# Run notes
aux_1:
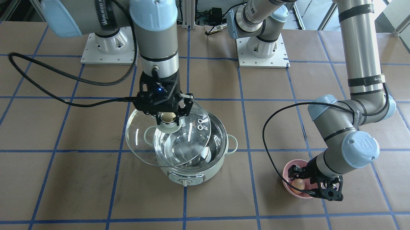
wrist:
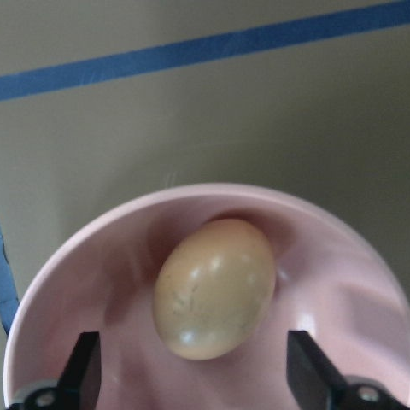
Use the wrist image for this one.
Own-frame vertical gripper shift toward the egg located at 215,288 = up
